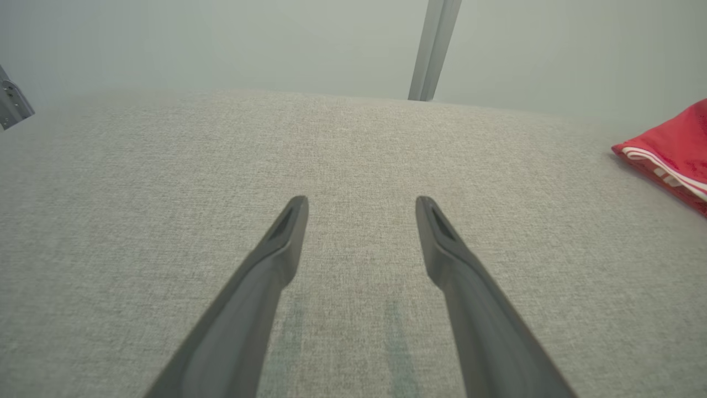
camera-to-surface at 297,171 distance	8 inches
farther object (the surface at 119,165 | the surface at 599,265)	the surface at 119,165
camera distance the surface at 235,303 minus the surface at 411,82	-25 inches
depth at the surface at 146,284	5 inches
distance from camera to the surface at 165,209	7 inches
